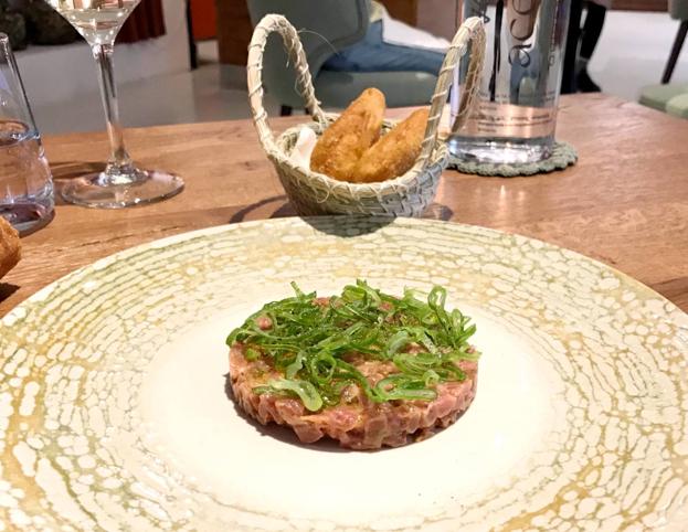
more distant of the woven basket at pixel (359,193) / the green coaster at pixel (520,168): The green coaster
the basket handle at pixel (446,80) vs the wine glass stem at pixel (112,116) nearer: The basket handle
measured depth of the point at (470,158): 74.9 centimeters
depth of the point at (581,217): 67.2 centimeters
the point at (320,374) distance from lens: 49.4 centimeters
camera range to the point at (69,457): 46.5 centimeters
